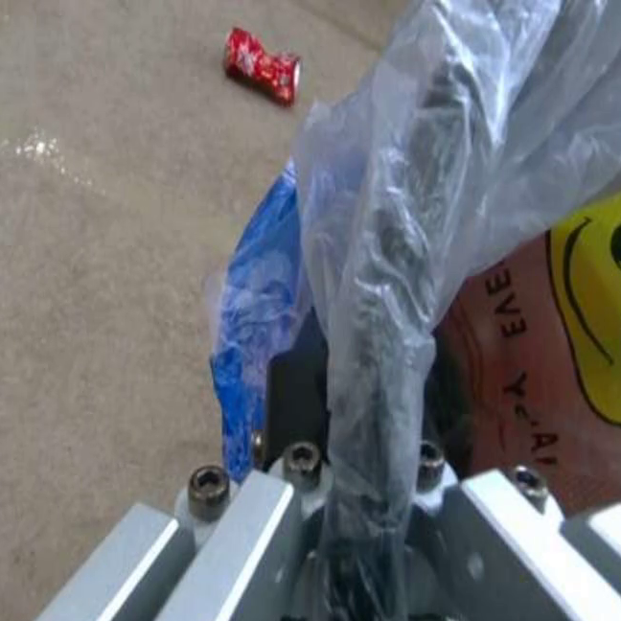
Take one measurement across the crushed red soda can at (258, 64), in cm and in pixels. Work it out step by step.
True span ~ 11.9 cm
Edge pixels: (225, 49), (297, 83)
Apparent span = sqrt((297 - 225)**2 + (83 - 49)**2) = 80 px
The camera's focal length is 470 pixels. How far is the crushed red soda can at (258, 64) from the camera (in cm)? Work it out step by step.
Depth = focal length * true span / apparent span = 470 * 11.9 / 80 = 69.9 cm
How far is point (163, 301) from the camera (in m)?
0.508
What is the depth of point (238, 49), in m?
0.734
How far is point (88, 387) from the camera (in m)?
0.431
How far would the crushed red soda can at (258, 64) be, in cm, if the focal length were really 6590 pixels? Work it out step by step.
Depth = focal length * true span / apparent span = 6590 * 11.9 / 80 = 980.3 cm
